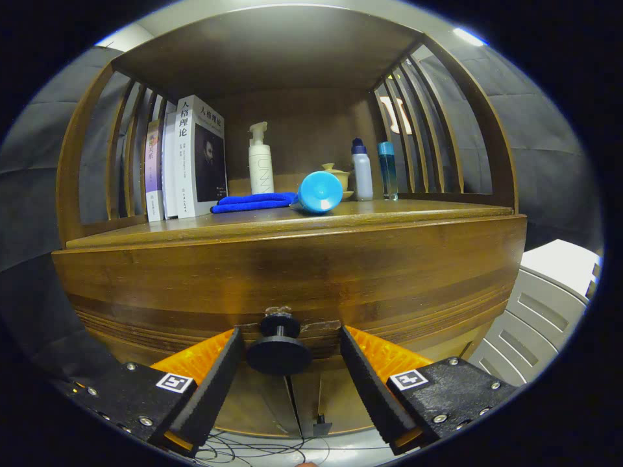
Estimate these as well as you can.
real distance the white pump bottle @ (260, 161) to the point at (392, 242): 372 millimeters.
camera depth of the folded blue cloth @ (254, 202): 370 millimeters.
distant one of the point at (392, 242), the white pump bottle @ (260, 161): The white pump bottle @ (260, 161).
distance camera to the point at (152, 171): 302 millimeters.
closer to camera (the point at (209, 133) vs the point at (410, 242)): The point at (410, 242).
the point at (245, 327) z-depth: 133 millimeters.
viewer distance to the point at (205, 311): 128 millimeters.
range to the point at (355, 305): 139 millimeters.
